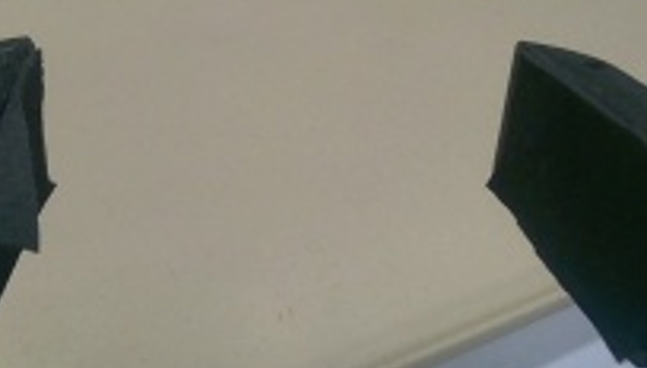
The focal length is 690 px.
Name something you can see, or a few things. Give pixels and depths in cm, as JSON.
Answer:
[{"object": "tan tray", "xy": [359, 68], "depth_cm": 29.5}]

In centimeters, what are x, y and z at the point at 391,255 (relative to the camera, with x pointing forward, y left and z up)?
(23.2, -2.1, -2.3)

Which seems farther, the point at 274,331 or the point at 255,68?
the point at 255,68

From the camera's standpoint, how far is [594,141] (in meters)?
0.097

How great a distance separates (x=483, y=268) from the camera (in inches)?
9.25

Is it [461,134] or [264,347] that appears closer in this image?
[264,347]

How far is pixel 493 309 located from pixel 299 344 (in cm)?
6.3

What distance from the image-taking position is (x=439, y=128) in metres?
0.277

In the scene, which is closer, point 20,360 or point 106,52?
point 20,360

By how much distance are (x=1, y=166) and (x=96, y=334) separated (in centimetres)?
12.3

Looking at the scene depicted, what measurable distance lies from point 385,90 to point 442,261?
8.5 cm

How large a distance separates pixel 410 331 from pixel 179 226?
0.079 metres

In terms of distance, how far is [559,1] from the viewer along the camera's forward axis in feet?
1.178

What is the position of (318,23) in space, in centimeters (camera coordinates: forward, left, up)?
(31.3, 0.3, 7.4)

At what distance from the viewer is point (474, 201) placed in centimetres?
25.4

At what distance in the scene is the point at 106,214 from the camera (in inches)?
8.75

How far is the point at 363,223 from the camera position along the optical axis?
0.239 metres

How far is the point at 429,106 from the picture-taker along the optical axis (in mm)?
286
